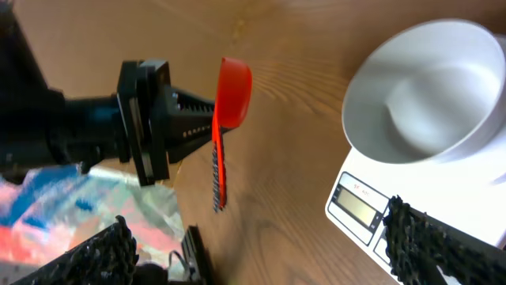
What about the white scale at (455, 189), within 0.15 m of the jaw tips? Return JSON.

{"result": false}

